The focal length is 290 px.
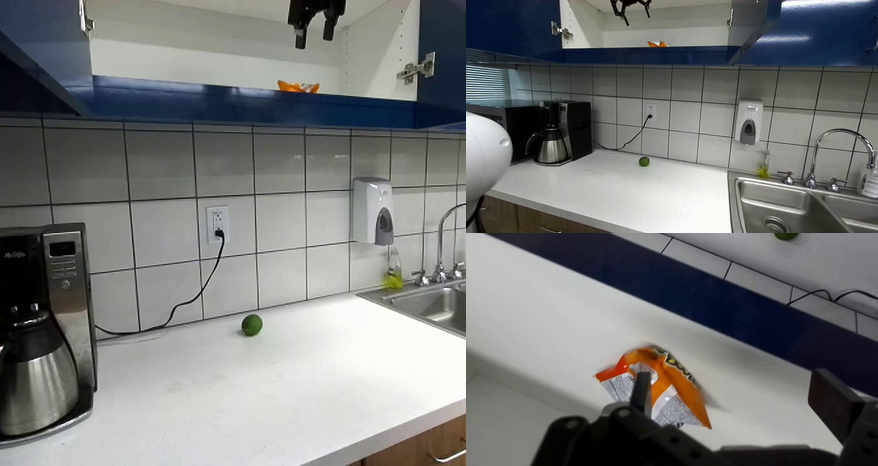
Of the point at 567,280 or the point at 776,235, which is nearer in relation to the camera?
the point at 567,280

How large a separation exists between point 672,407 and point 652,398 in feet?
0.073

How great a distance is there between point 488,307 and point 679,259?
622mm

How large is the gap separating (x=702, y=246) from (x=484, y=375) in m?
0.688

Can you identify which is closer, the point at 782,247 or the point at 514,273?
the point at 514,273

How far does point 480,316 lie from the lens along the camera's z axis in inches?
15.23

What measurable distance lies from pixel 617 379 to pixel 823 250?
73.2cm

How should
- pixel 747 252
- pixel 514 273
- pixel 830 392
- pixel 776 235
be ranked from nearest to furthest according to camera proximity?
pixel 830 392, pixel 514 273, pixel 776 235, pixel 747 252

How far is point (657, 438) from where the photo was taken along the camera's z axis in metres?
0.092

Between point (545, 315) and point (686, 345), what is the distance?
0.541 ft

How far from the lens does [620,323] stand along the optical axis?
29.2 centimetres

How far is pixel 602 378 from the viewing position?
347 mm

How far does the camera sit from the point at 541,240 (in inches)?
11.13

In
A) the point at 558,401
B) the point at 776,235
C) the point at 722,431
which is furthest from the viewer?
the point at 776,235

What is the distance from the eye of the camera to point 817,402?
15.0 centimetres

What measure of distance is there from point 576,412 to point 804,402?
0.375 meters

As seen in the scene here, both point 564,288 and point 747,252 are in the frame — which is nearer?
point 564,288

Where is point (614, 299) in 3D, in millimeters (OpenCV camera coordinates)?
(-52, -46, 270)

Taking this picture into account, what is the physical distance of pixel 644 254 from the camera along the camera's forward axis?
30.0 cm

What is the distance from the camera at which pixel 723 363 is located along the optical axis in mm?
279

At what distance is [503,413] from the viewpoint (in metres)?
0.514

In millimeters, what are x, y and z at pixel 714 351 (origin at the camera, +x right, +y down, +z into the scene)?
(39, 1, 271)

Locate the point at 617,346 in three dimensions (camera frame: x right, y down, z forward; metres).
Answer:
(-0.060, -0.003, 0.323)
